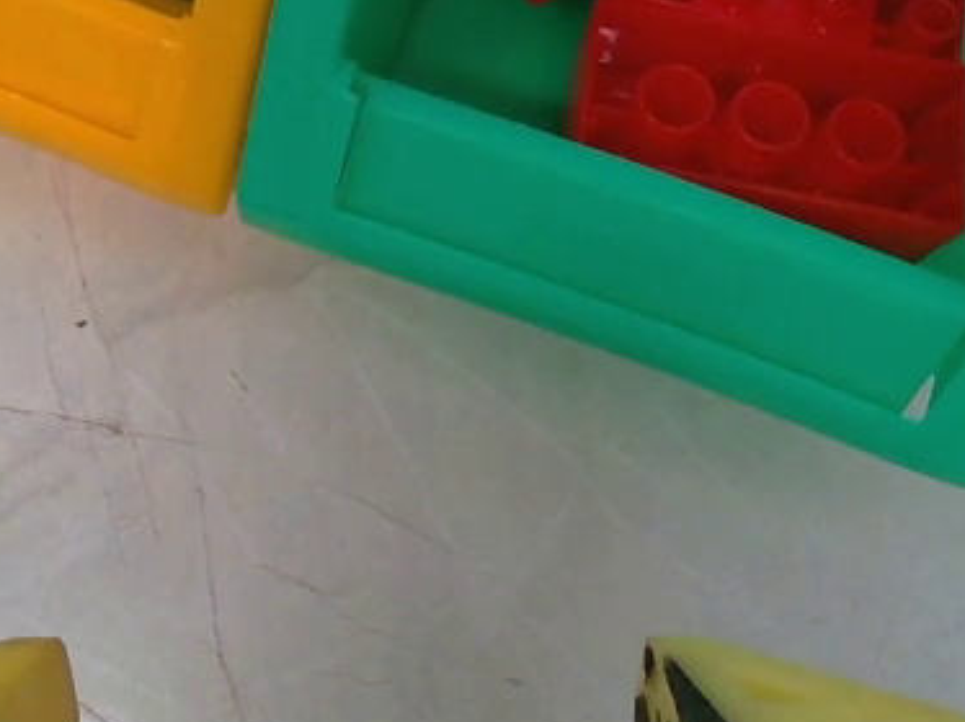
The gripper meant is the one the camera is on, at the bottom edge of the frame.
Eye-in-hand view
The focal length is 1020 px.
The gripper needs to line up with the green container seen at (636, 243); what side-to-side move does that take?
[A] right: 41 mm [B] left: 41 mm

[A] right: 41 mm

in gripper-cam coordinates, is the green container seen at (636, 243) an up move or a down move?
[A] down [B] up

[B] up

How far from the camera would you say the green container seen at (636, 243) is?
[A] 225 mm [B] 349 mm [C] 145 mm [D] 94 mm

[C] 145 mm

